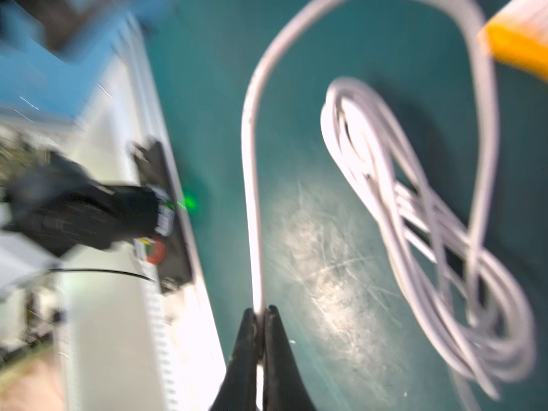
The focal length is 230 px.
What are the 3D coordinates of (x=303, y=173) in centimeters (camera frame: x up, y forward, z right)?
(2.6, 20.1, 2.5)

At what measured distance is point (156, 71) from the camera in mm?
311

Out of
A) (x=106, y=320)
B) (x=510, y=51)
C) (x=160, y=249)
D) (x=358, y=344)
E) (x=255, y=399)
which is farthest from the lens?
(x=106, y=320)

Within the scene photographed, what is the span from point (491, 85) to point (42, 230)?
1.084ft

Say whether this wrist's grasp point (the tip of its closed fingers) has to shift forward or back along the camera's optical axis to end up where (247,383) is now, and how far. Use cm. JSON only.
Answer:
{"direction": "back", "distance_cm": 2.9}

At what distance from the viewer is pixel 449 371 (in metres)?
0.157

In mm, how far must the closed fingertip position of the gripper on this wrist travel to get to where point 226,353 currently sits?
190

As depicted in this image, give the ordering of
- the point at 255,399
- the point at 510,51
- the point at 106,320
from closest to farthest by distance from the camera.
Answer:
the point at 255,399 < the point at 510,51 < the point at 106,320

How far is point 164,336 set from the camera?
306 mm

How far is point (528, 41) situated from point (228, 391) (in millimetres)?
204

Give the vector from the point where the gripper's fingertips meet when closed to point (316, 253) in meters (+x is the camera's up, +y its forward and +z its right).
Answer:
(0.009, 0.100, 0.041)

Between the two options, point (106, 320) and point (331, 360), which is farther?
point (106, 320)

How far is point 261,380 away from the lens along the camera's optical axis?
0.074 m

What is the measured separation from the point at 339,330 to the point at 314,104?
0.561 feet

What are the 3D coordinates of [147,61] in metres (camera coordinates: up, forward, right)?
(0.203, 0.324, -0.193)

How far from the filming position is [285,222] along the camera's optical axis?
8.32 inches

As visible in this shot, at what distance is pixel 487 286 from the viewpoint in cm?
14.6

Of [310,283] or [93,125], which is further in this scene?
[93,125]

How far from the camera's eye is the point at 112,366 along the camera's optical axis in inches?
15.03

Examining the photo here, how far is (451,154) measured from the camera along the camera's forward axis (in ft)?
0.495

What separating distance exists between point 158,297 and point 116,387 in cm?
19.5

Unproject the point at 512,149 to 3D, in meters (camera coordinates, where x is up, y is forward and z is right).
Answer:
(0.029, 0.138, 0.132)

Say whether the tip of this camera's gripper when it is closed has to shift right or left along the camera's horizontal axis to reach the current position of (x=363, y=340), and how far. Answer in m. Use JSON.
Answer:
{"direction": "right", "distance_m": 0.072}

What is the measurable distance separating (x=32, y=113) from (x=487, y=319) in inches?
28.39

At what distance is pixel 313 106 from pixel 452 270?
14.4cm

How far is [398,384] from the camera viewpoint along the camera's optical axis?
0.171 m
